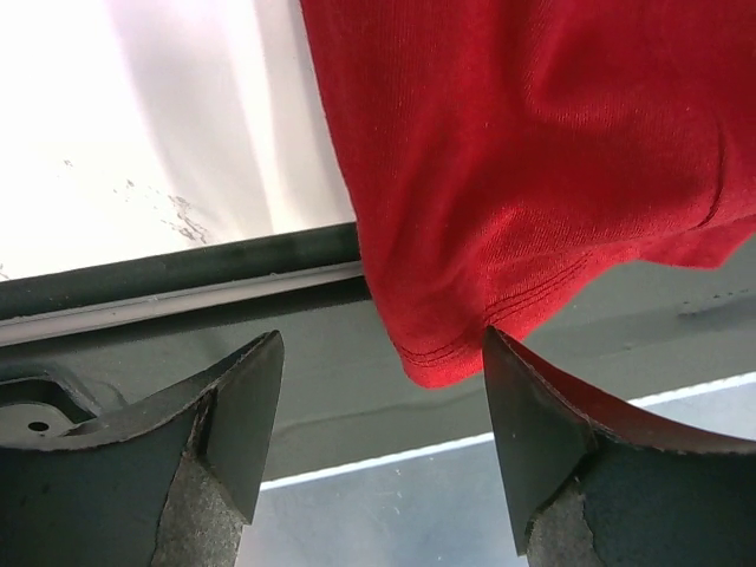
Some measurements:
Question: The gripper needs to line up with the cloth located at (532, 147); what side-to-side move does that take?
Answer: 4 cm to the right.

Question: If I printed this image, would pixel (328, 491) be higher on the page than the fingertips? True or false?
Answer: False.

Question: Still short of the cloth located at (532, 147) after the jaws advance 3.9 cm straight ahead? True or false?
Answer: False.

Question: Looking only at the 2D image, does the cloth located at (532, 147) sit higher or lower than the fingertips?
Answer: Higher.

